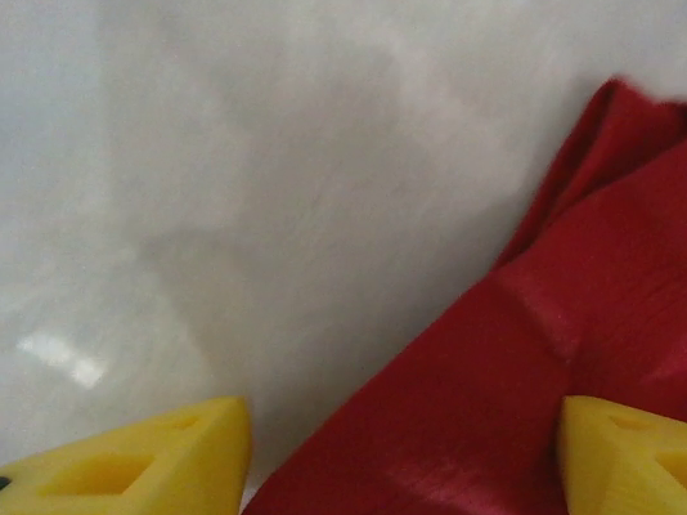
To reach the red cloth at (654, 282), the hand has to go right.
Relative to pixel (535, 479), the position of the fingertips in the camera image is higher.
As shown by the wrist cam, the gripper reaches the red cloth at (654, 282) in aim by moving up.
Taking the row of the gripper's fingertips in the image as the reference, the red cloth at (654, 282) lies above it.
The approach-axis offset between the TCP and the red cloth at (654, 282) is 1cm.
